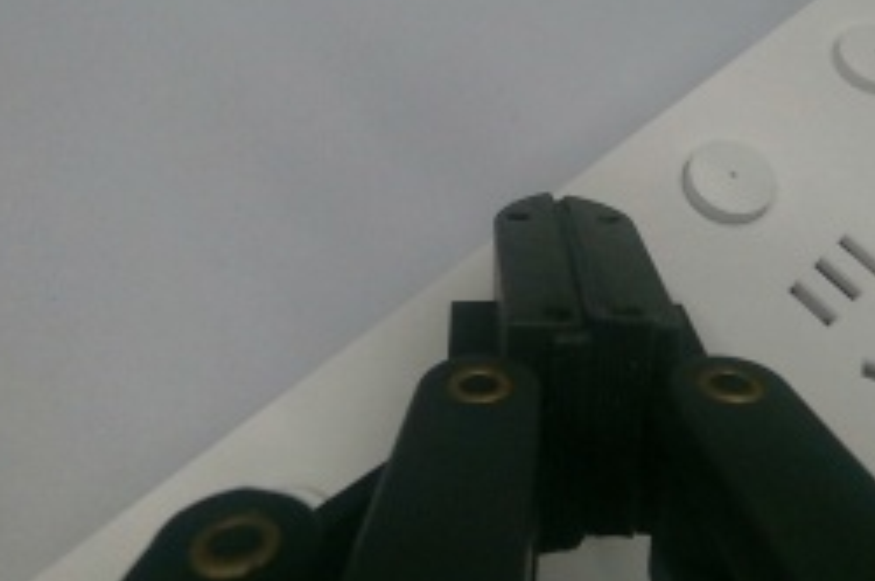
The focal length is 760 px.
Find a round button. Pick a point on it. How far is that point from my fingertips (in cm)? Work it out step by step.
Where the fingertips would meet: pixel (531, 260), depth ≈ 11.2 cm
Round button: pixel (726, 173), depth ≈ 12.2 cm
Forward = object depth − fingertip depth = 12.2 − 11.2 = 1.0 cm
Right of the fingertips ≈ 3.2 cm
Down from the fingertips ≈ -1.3 cm
Straight-line distance = √(forward² + right² + down²) = √(1.0² + 3.2² + (-1.3)²) = 3.6 cm
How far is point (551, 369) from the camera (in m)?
0.072
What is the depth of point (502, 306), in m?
0.078
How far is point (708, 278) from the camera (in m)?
0.114
